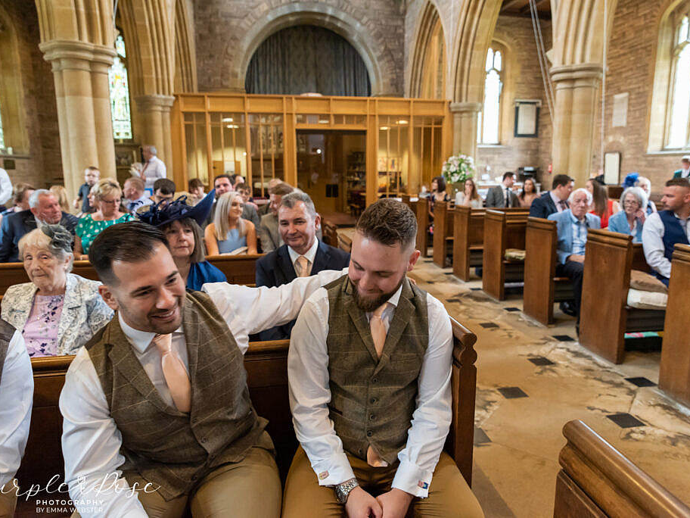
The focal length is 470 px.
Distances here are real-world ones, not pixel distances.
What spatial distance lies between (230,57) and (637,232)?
39.4ft

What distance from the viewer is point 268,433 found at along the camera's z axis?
1761mm

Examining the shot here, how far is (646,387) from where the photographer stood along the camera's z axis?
10.2 feet

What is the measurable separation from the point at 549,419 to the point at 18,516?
257cm

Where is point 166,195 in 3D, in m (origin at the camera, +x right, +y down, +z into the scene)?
(-1.81, -0.64, 4.83)

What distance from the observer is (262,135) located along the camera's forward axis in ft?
35.8

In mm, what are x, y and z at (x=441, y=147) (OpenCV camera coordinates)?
(2400, -2772, 11628)

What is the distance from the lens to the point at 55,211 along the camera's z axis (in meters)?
3.93

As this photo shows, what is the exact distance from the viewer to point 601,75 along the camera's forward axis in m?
6.92

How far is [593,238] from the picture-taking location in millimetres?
3721

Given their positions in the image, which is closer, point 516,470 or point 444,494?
point 444,494

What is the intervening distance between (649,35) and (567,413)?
12501mm

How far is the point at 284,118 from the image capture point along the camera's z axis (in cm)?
1085

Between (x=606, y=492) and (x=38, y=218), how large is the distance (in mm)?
4271

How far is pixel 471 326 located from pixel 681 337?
177cm

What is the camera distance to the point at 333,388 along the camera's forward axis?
1.55 metres

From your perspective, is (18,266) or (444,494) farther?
(18,266)

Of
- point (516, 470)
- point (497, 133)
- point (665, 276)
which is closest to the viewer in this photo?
point (516, 470)

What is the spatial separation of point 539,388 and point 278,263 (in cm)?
200

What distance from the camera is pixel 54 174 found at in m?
12.7

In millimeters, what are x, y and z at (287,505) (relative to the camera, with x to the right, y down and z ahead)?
(-169, 723, 1390)

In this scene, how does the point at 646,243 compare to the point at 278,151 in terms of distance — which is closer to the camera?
the point at 646,243

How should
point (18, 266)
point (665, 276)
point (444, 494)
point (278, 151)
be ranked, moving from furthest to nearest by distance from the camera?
1. point (278, 151)
2. point (665, 276)
3. point (18, 266)
4. point (444, 494)
